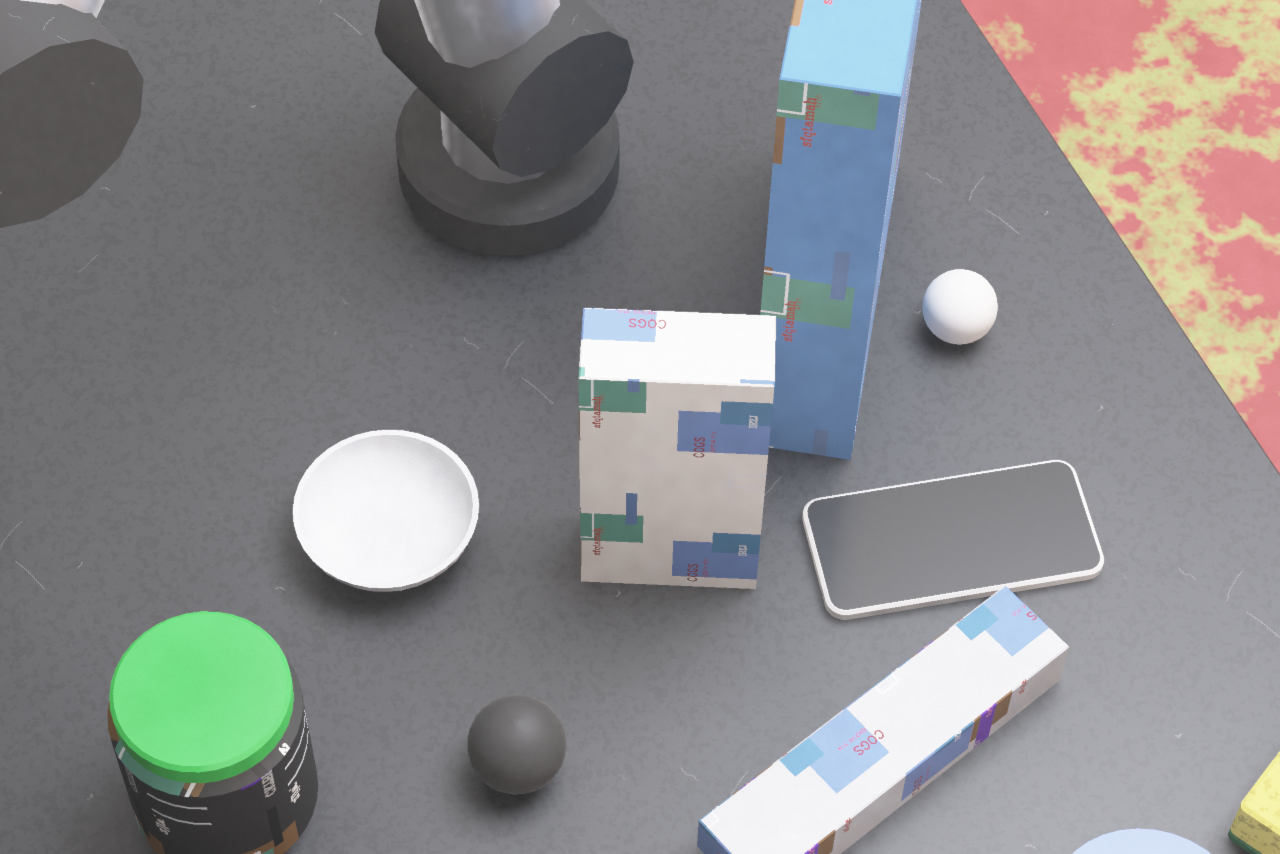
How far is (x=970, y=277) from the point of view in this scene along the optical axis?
4.923ft

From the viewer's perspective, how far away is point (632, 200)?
1575 mm

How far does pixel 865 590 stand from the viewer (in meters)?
1.430

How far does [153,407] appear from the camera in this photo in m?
1.496

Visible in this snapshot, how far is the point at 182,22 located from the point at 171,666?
49.6 cm

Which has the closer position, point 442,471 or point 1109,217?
point 442,471

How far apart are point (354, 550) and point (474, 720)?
0.436ft

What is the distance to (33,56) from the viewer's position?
1.092m

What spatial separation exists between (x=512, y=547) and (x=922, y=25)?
16.58 inches

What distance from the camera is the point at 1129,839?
1.362 meters

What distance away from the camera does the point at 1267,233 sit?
8.656 feet

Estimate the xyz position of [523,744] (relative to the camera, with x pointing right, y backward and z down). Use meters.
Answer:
(-0.055, -1.340, 0.150)

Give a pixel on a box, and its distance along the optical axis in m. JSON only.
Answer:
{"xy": [673, 445], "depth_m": 1.330}

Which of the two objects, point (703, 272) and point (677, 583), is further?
point (703, 272)

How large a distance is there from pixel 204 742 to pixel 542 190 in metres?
0.405

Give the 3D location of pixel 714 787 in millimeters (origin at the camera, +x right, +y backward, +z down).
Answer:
(36, -1379, 175)

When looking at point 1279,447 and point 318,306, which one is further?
point 1279,447

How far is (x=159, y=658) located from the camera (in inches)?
50.73
